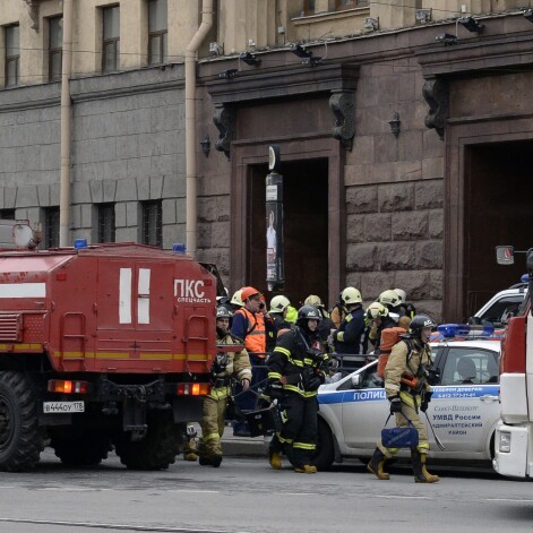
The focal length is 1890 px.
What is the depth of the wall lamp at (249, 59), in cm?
3328.1
